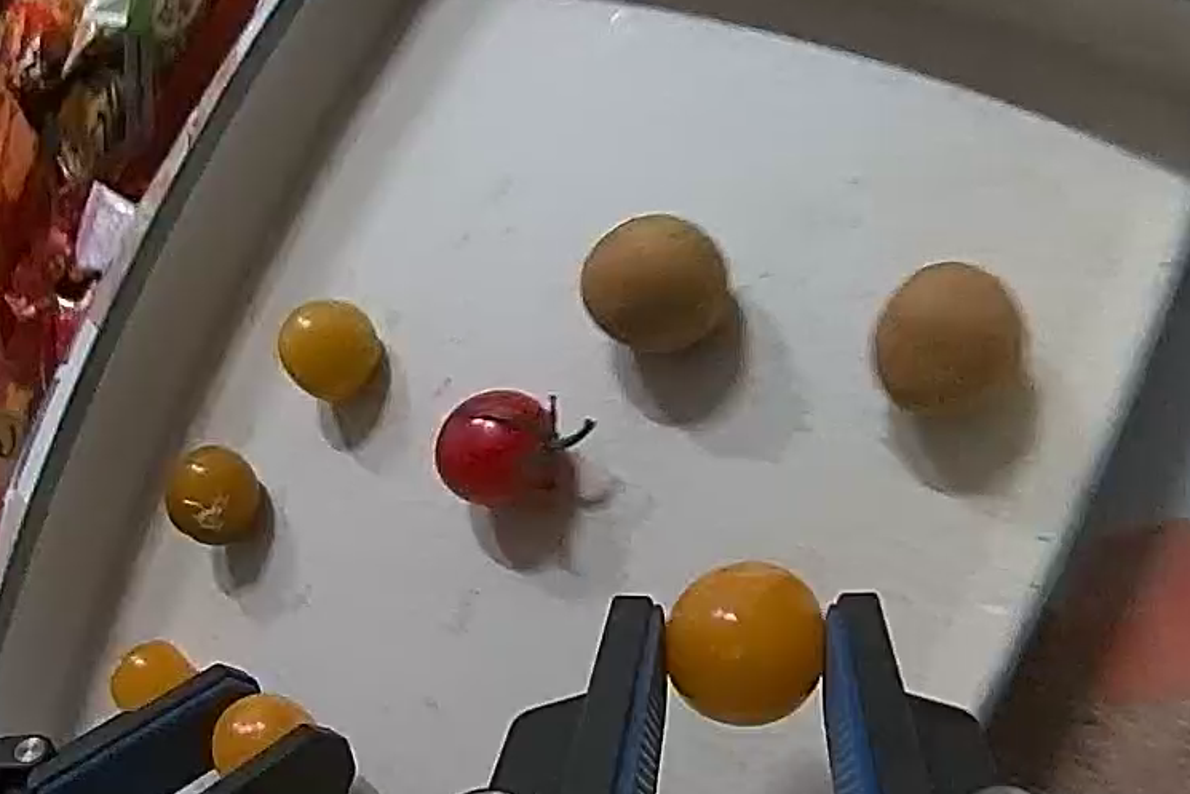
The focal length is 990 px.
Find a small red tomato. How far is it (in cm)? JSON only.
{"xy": [500, 448], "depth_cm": 17.0}
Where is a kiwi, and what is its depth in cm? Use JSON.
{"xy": [952, 339], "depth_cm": 15.0}
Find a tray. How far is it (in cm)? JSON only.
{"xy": [526, 43], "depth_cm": 22.1}
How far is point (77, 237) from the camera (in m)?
0.487
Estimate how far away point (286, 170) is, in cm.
23.2
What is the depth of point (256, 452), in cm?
21.5
